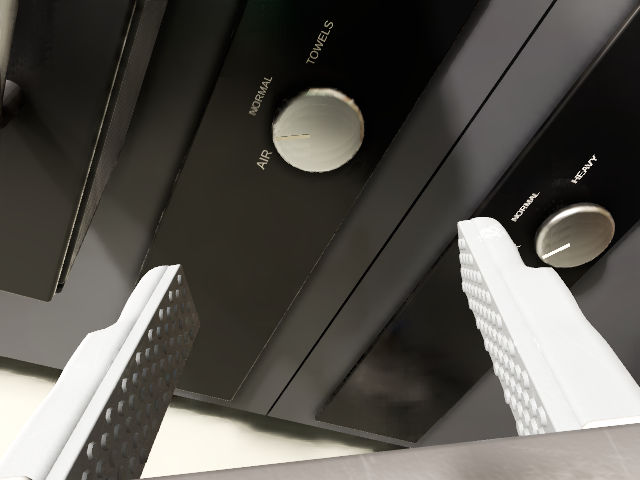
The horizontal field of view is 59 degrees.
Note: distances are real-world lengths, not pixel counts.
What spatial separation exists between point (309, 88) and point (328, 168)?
1.91 inches

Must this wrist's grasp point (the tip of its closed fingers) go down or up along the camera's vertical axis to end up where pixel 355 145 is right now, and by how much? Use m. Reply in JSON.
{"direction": "up", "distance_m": 0.063}

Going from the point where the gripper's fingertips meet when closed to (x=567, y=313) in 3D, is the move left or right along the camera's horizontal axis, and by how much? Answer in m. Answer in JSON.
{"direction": "right", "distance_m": 0.044}

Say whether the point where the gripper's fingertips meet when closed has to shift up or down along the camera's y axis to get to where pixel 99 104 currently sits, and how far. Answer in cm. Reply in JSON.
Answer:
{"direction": "up", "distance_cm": 5.3}

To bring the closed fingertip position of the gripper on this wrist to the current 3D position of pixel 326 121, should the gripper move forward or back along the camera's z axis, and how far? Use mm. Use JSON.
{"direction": "forward", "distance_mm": 154}

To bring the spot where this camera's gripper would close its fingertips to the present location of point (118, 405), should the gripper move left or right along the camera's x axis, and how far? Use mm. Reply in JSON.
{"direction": "left", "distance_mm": 39}

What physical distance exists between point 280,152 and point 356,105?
0.050m

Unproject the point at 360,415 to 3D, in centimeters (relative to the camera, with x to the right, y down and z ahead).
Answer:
(3.7, 15.9, 51.0)

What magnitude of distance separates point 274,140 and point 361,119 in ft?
0.162

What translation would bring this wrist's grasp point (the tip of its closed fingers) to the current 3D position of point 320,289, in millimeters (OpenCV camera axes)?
(0, 27, 266)

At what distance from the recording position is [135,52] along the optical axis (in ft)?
0.642

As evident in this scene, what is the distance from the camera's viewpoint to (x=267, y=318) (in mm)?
425

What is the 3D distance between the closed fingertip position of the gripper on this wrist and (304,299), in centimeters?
27.4

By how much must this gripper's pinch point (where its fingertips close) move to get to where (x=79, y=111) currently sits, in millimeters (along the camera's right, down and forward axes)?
(-78, -51, 28)

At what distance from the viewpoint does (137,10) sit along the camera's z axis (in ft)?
0.560

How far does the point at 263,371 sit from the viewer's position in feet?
1.550

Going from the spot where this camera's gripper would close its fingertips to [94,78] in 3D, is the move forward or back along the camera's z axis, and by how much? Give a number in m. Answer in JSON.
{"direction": "forward", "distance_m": 0.022}

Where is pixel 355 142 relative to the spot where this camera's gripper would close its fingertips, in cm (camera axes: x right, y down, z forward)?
(1.9, -6.4, 16.3)

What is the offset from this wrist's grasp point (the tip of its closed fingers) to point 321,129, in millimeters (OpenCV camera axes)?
(0, -70, 156)

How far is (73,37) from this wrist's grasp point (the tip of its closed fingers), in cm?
10.2
